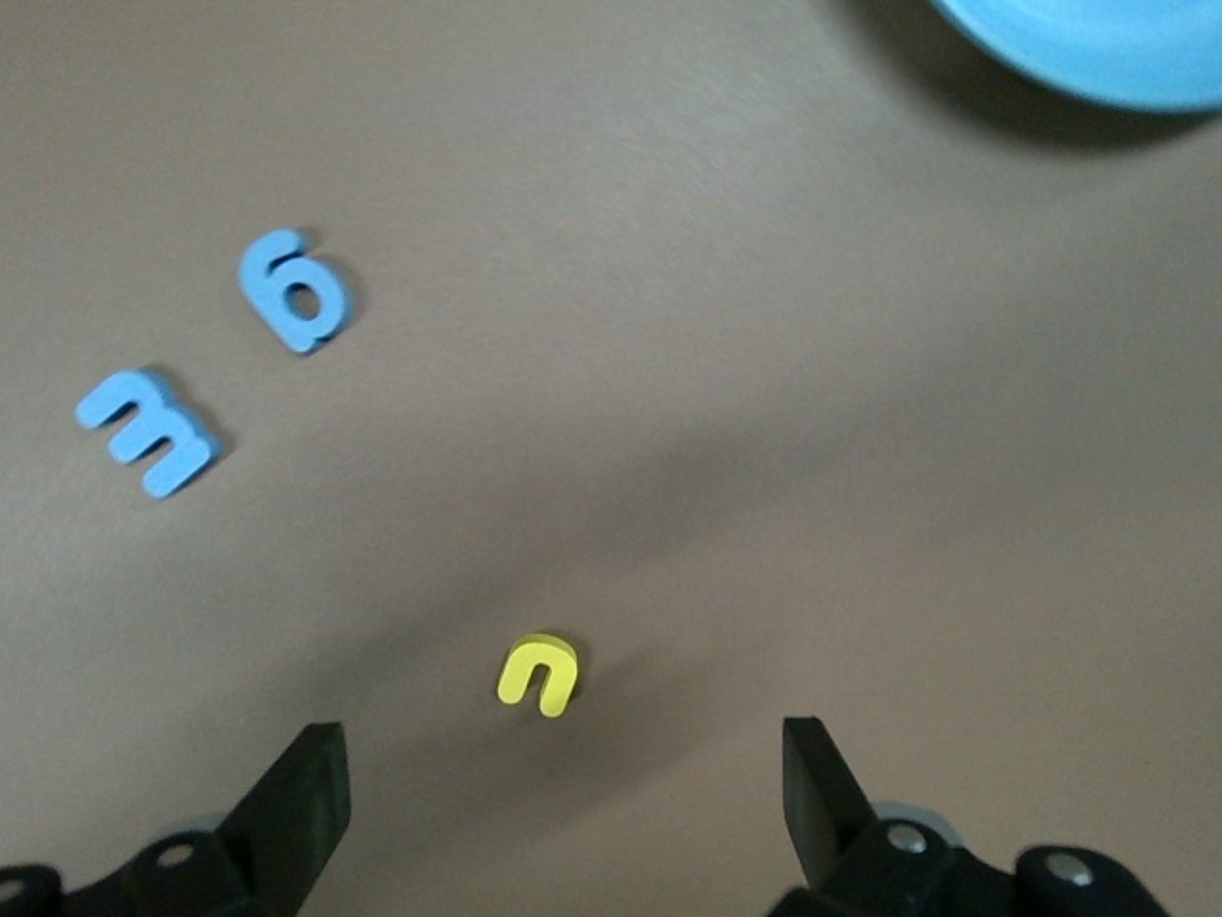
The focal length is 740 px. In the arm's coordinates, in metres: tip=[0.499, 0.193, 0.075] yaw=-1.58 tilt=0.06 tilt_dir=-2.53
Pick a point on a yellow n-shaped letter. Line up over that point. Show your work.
Yellow n-shaped letter: at (537, 650)
Going straight down, the gripper lands at: (570, 601)
Gap right in the picture ~ -0.011 m
Gap up in the picture ~ -0.014 m
Picture right, in the arm's axes = (cos(yaw), sin(yaw)) = (cos(-1.58), sin(-1.58)) = (-0.009, -1.000)
Picture up, in the arm's axes = (-sin(yaw), cos(yaw)) = (1.000, -0.009)
Move = gap right * picture right + gap up * picture up = -0.011 * (-0.009, -1.000) + (-0.014) * (1.000, -0.009) = (-0.014, 0.011) m
New position = tip + move = (0.499, 0.193) + (-0.014, 0.011) = (0.485, 0.204) m
Distance to move = sqrt((-0.014)**2 + 0.011**2) = 0.018 m
Lined up already (within 0.02 m)? 0.018 < 0.02, so yes
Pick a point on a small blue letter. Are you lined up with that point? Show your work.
Small blue letter: at (142, 390)
Going straight down, the gripper lands at: (570, 601)
Gap right in the picture ~ -0.125 m
Gap up in the picture ~ 0.072 m
Picture right, in the arm's axes = (cos(yaw), sin(yaw)) = (cos(-1.58), sin(-1.58)) = (-0.009, -1.000)
Picture up, in the arm's axes = (-sin(yaw), cos(yaw)) = (1.000, -0.009)
Move = gap right * picture right + gap up * picture up = -0.125 * (-0.009, -1.000) + 0.072 * (1.000, -0.009) = (0.073, 0.124) m
New position = tip + move = (0.499, 0.193) + (0.073, 0.124) = (0.572, 0.317) m
Distance to move = sqrt(0.073**2 + 0.124**2) = 0.144 m
Lined up (within 0.02 m)? 0.144 >= 0.02, so no
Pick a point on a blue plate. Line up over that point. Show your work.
Blue plate: at (1148, 56)
Going straight down, the gripper lands at: (570, 601)
Gap right in the picture ~ 0.169 m
Gap up in the picture ~ 0.164 m
Picture right, in the arm's axes = (cos(yaw), sin(yaw)) = (cos(-1.58), sin(-1.58)) = (-0.009, -1.000)
Picture up, in the arm's axes = (-sin(yaw), cos(yaw)) = (1.000, -0.009)
Move = gap right * picture right + gap up * picture up = 0.169 * (-0.009, -1.000) + 0.164 * (1.000, -0.009) = (0.162, -0.170) m
New position = tip + move = (0.499, 0.193) + (0.162, -0.170) = (0.661, 0.023) m
Distance to move = sqrt(0.162**2 + (-0.170)**2) = 0.235 m
Lined up already (within 0.02 m)? 0.235 >= 0.02, so no
